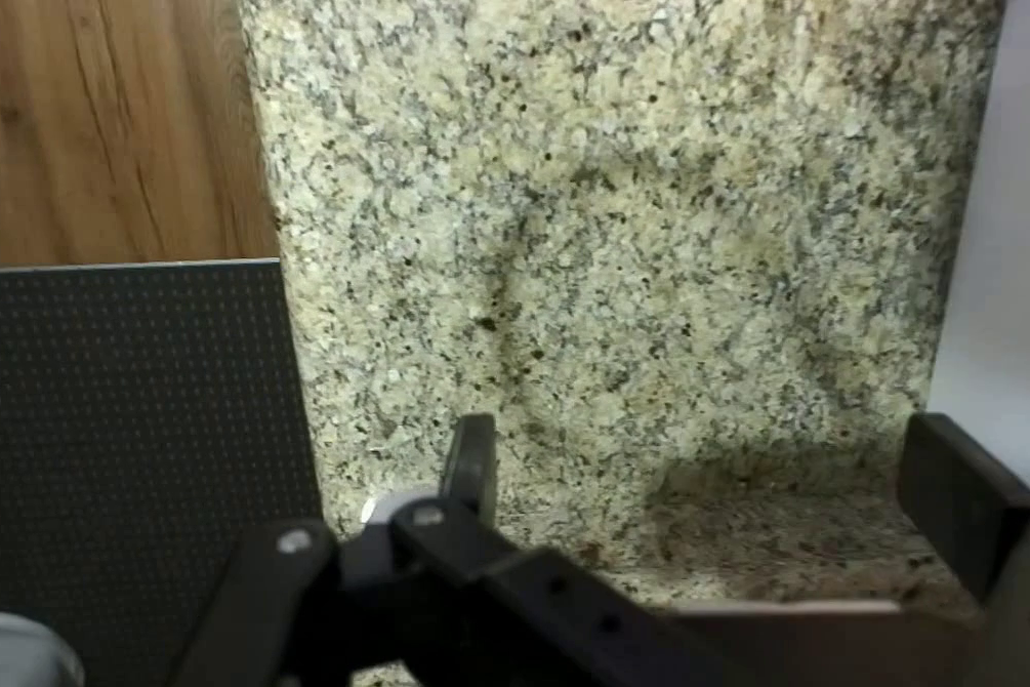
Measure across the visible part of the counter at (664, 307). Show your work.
True size: about 45.6 cm
Edge pixels: (289, 307), (941, 307)
Apparent size = 941 - 289 = 652 px
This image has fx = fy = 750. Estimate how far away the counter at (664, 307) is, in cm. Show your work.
Distance = focal length * true size / apparent size = 750 * 45.6 / 652 = 52.5 cm
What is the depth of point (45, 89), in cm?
118.5
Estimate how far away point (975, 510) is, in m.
0.132
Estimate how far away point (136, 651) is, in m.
1.606
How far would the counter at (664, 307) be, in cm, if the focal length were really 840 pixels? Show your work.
Distance = focal length * true size / apparent size = 840 * 45.6 / 652 = 58.7 cm
